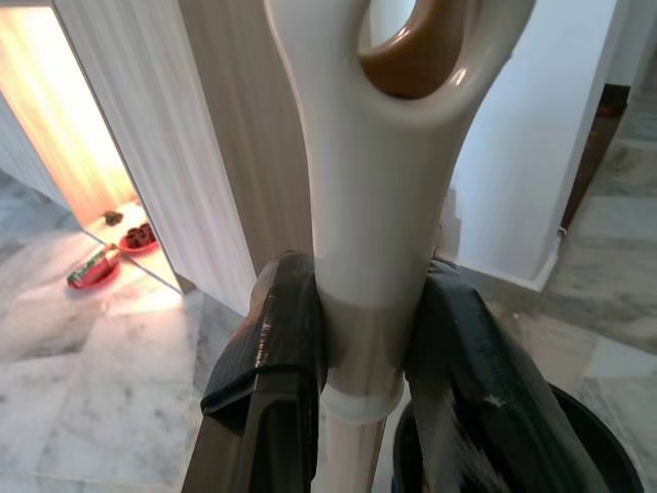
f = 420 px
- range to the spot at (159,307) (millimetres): 1195
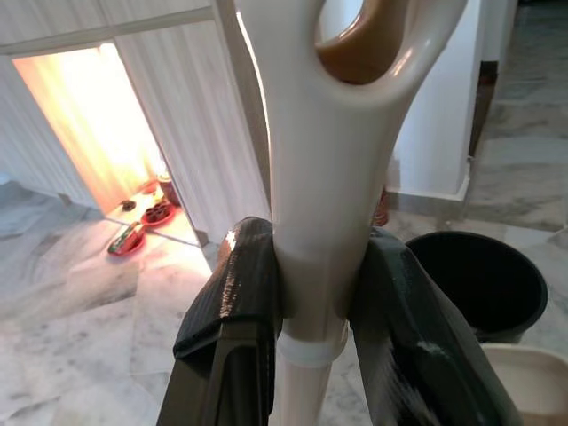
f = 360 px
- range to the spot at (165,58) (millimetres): 912
